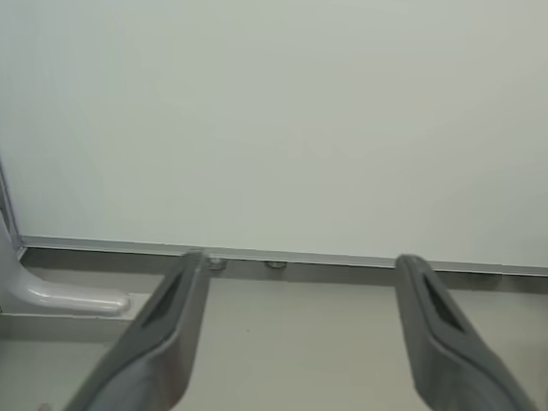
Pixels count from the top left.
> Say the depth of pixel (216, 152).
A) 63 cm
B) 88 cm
A) 63 cm
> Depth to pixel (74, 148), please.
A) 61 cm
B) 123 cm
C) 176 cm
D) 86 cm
A) 61 cm
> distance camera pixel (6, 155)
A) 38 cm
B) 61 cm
B) 61 cm
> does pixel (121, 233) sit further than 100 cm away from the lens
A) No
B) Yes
A) No
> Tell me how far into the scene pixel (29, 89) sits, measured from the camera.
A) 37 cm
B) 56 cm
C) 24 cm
B) 56 cm
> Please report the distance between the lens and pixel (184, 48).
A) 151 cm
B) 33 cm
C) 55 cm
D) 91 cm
C) 55 cm
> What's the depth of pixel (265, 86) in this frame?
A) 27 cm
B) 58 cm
B) 58 cm
